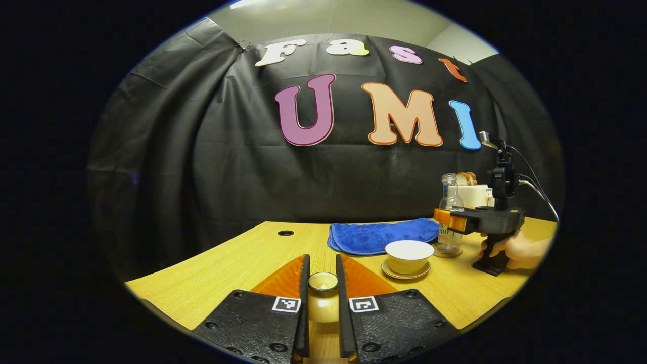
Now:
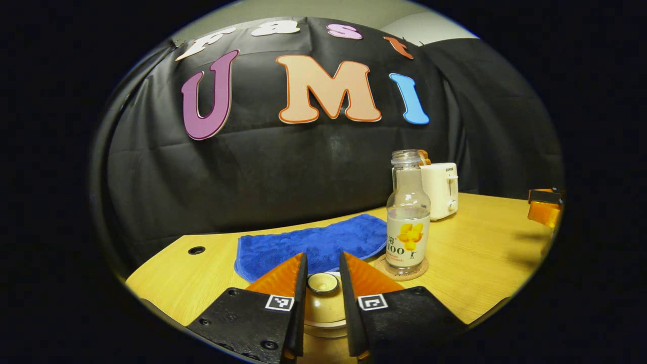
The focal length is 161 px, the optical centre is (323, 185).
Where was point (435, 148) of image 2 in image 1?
[484, 171]
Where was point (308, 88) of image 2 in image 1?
[389, 115]
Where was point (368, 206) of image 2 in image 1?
[425, 215]
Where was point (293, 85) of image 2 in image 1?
[378, 112]
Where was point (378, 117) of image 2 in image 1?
[440, 142]
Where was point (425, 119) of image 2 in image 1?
[478, 145]
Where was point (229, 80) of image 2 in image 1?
[330, 101]
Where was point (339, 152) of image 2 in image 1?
[409, 169]
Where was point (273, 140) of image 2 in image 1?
[361, 155]
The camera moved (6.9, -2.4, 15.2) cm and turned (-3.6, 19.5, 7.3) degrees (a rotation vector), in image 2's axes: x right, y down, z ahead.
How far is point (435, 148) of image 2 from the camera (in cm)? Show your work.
Match in image 1: (484, 171)
Lens distortion: too large to triangulate
Depth ≈ 57.0 cm
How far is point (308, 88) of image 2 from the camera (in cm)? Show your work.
Match in image 1: (389, 115)
Lens distortion: too large to triangulate
Depth ≈ 41.0 cm
